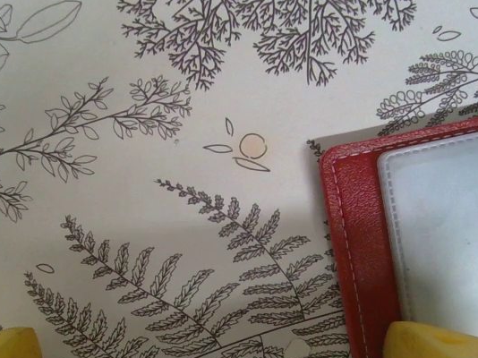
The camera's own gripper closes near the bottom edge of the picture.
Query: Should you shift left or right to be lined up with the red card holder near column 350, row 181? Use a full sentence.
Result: In this image, the red card holder near column 350, row 181 sits on the gripper's right.
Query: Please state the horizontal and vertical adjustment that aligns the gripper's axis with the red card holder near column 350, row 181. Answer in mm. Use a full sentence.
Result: To center the red card holder near column 350, row 181 on the tool axis, the gripper moves 35 mm right and 40 mm up.
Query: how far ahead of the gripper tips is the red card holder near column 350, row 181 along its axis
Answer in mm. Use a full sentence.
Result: Moving straight along its axis, the tool tip reaches the level of the red card holder near column 350, row 181 after 15 mm.
